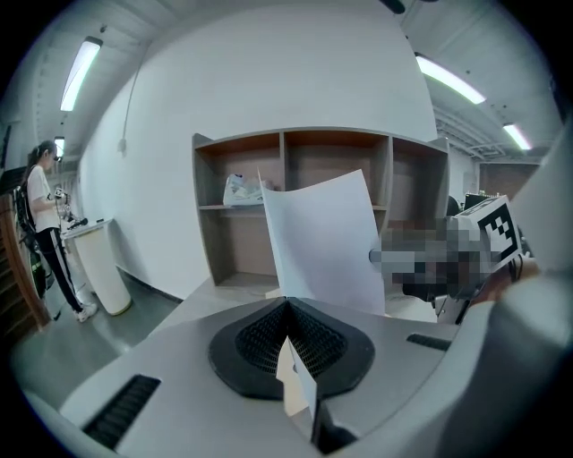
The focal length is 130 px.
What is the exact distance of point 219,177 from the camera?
1.694 ft

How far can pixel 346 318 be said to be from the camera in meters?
0.067

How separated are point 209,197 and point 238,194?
198 mm

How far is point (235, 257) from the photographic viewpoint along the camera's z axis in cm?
61.4

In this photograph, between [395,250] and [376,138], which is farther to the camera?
[376,138]

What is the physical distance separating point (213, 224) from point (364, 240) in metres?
0.530

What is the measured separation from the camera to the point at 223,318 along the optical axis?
66 mm

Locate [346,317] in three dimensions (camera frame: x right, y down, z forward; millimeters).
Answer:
(36, 53, 69)

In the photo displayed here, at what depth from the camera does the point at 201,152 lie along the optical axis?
1.327 ft

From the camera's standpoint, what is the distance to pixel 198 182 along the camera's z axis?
1.357 feet

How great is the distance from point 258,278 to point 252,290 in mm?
81

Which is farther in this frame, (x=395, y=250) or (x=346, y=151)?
(x=346, y=151)

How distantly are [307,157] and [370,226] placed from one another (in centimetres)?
38.0

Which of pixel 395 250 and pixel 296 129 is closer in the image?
pixel 395 250

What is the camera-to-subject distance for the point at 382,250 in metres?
0.152

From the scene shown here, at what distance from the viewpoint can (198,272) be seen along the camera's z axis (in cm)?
72.4

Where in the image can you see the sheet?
[327, 242]

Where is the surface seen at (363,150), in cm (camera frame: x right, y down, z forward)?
(28.0, -28.9, 41.1)
